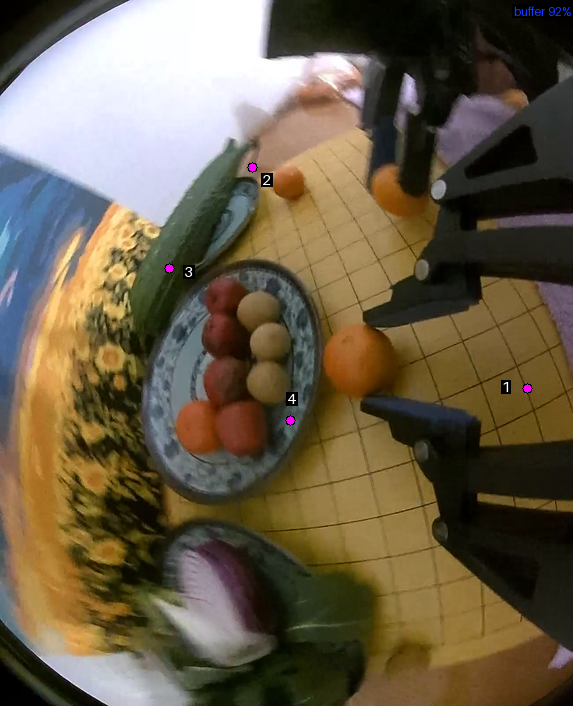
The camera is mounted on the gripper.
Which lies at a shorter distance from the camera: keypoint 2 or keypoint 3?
Keypoint 3.
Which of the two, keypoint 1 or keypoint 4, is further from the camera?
Keypoint 4.
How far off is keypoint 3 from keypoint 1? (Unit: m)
About 0.266 metres.
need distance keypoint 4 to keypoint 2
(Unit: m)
About 0.352 metres.
